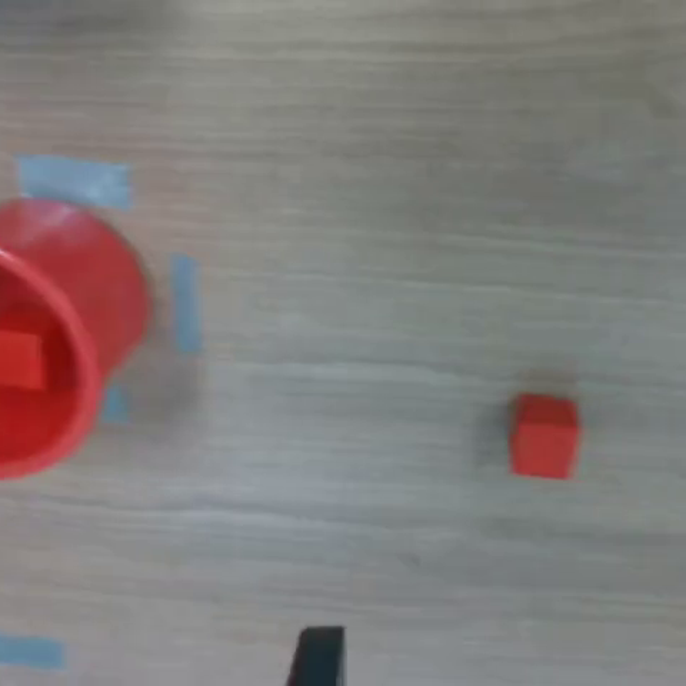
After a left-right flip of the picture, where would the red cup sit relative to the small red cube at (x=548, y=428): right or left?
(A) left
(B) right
B
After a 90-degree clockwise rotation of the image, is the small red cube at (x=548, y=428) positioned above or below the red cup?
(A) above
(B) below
B
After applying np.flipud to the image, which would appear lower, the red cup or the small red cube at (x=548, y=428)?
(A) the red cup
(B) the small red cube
A
